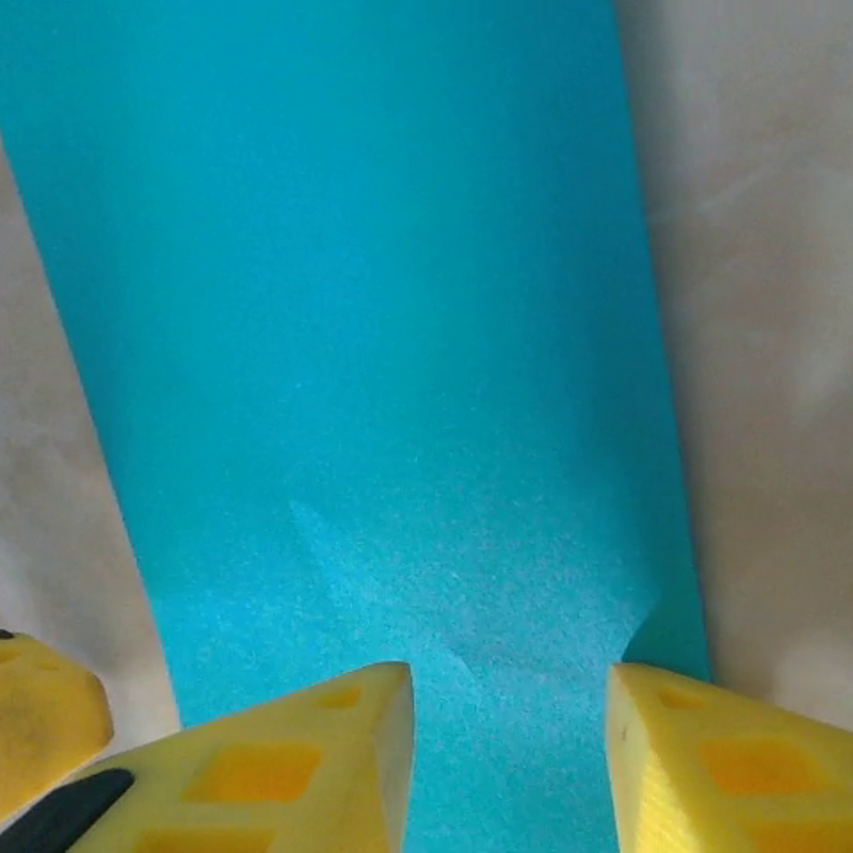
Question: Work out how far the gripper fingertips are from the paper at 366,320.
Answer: 5.9cm

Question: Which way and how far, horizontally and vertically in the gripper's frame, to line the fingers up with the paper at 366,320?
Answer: 2.2cm left and 4.1cm up

